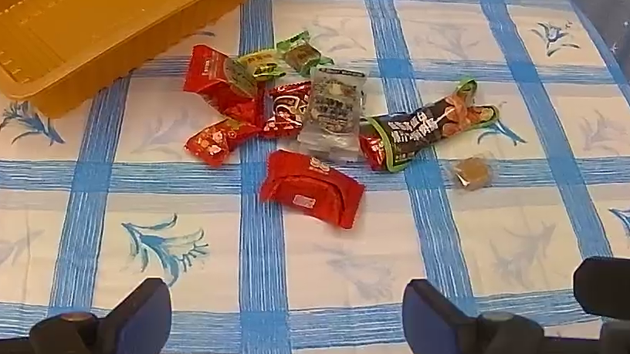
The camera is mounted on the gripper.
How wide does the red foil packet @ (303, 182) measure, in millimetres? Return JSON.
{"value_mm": 35}
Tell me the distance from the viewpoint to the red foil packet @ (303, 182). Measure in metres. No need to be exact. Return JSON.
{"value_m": 0.36}
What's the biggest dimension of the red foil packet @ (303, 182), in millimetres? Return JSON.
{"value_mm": 65}
